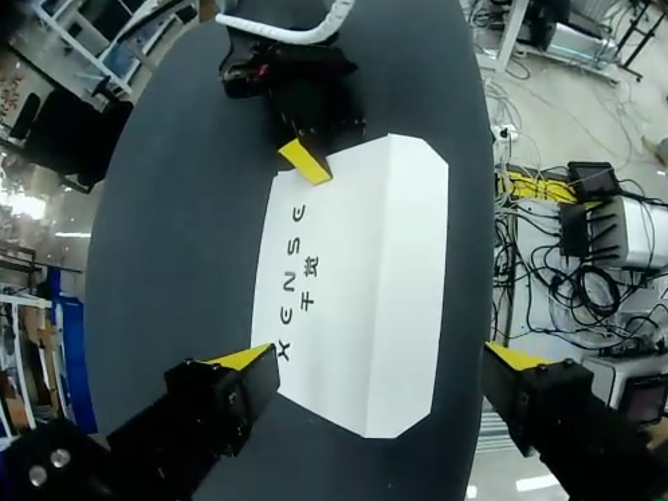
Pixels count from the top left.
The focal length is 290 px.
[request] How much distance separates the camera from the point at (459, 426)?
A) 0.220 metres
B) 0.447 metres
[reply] A
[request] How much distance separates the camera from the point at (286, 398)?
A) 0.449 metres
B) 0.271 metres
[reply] B
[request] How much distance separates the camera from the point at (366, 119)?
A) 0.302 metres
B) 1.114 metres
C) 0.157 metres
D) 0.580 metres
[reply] A
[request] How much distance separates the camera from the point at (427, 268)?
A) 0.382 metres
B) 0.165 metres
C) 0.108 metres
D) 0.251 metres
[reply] B
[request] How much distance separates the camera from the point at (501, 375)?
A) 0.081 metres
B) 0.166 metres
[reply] A
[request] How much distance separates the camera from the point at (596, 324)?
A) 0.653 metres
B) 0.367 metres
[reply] A
